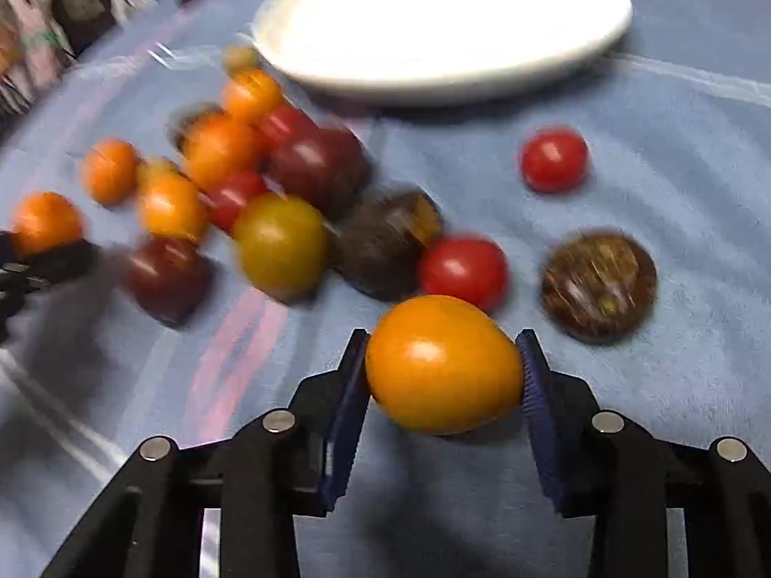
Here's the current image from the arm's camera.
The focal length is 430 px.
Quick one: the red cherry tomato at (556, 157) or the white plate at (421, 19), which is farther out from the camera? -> white plate
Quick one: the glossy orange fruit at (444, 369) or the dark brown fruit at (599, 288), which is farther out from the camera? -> dark brown fruit
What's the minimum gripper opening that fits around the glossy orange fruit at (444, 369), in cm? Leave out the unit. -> 3.8
